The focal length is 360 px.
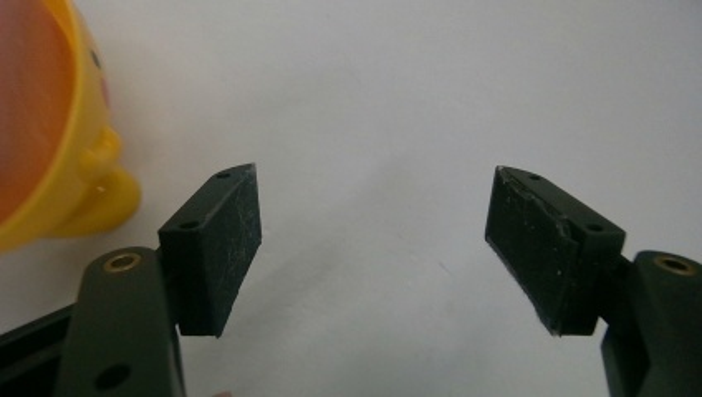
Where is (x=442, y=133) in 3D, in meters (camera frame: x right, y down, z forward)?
(0.047, -0.034, 0.183)

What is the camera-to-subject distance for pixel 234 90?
176 millimetres

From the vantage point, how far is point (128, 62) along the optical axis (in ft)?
0.572

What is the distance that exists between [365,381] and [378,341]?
0.015 metres

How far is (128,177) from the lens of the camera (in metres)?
0.143

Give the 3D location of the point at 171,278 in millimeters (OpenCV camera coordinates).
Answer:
(-38, 17, 76)

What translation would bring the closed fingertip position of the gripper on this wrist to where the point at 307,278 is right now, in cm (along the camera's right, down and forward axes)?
(-2.2, 3.7, 3.6)

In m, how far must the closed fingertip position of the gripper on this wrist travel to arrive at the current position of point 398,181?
0.063

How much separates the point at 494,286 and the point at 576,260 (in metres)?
0.084

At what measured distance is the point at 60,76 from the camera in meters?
0.106

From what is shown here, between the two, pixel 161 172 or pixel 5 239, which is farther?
pixel 161 172

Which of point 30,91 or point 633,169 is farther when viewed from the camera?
point 633,169

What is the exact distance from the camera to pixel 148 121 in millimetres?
163

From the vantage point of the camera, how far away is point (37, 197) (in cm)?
9.3

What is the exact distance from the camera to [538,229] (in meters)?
0.086

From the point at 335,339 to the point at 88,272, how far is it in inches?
3.52

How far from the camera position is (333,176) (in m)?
0.164

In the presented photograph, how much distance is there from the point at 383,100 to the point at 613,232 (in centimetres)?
13.3

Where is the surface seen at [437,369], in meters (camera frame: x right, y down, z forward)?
(0.033, 0.065, 0.137)

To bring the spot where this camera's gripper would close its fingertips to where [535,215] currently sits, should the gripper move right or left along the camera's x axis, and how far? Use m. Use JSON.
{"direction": "right", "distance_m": 0.040}

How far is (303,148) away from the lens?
168 mm

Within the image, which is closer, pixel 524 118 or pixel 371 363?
pixel 371 363

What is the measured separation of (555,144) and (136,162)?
205mm

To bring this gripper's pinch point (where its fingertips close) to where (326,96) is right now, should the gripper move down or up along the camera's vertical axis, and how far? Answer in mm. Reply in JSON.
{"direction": "up", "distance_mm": 47}

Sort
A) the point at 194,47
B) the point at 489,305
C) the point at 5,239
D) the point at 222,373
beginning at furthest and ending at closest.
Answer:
the point at 194,47
the point at 489,305
the point at 222,373
the point at 5,239

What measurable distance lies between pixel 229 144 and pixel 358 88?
0.072 m

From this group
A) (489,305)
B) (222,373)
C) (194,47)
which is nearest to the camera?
(222,373)
